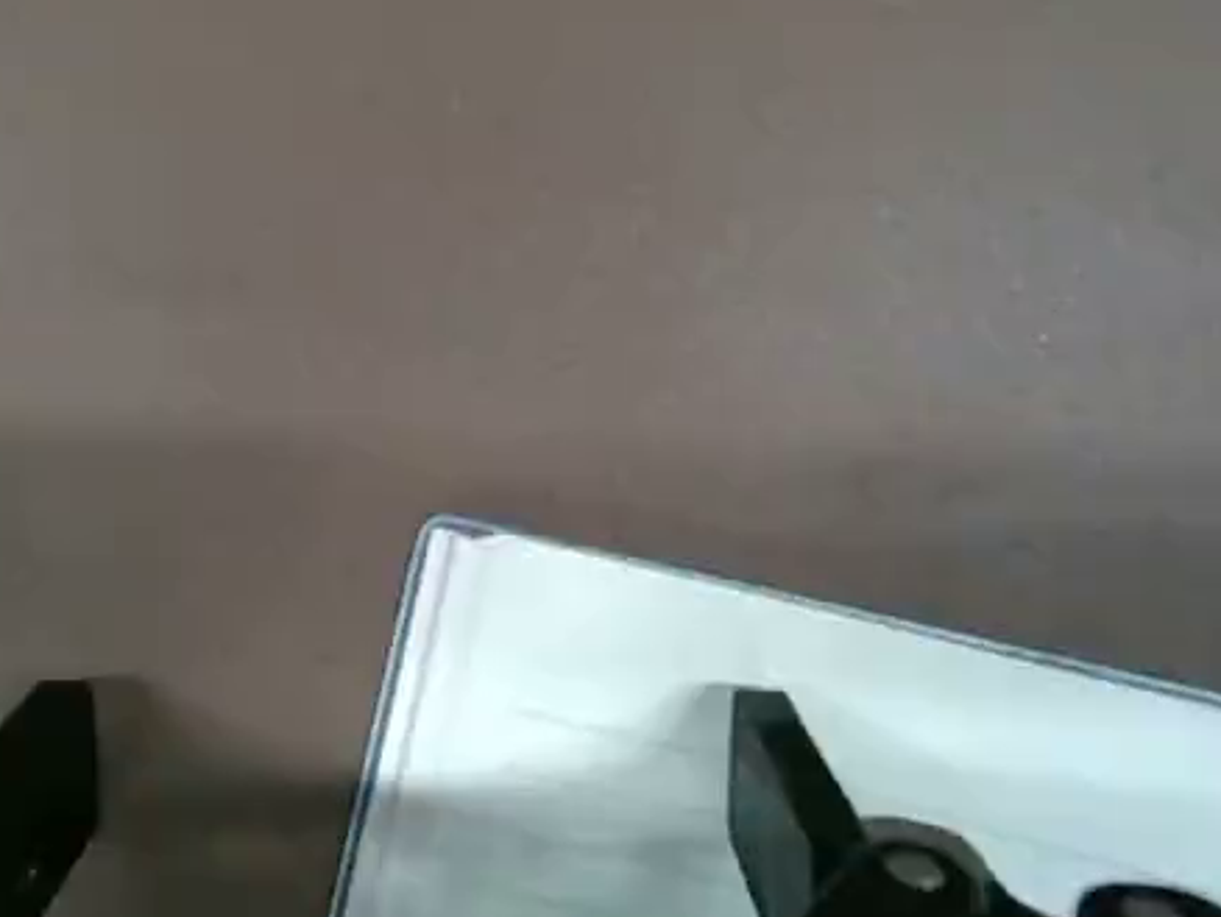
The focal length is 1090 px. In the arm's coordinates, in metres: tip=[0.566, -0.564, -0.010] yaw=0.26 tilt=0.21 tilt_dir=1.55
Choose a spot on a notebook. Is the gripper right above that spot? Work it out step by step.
Notebook: at (536, 857)
Where the gripper would land: (418, 700)
Gap right in the picture ≈ 0.015 m
Gap up in the picture ≈ -0.017 m
Picture right, in the arm's axes = (cos(yaw), sin(yaw)) = (cos(0.26), sin(0.26)) = (0.966, 0.257)
Picture up, in the arm's axes = (-sin(yaw), cos(yaw)) = (-0.257, 0.966)
Move = gap right * picture right + gap up * picture up = 0.015 * (0.966, 0.257) + (-0.017) * (-0.257, 0.966) = (0.019, -0.013) m
Target = tip + move = (0.566, -0.564) + (0.019, -0.013) = (0.585, -0.577) m
Distance to move = sqrt(0.019^2 + (-0.013)^2) = 0.023 m
Lined up (within 0.02 m)? 0.023 >= 0.02, so no
